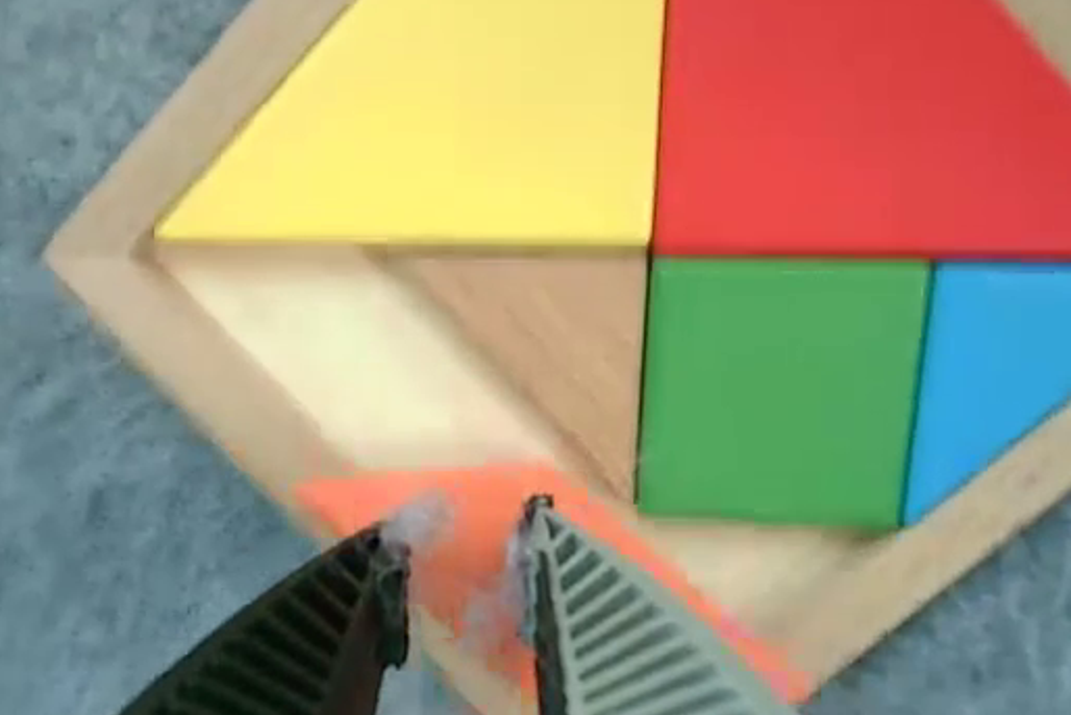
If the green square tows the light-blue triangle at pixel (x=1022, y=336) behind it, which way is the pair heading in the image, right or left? left
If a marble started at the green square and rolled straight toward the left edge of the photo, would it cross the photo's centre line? yes
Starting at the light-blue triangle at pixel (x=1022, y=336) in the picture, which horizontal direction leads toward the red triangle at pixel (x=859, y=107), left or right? left
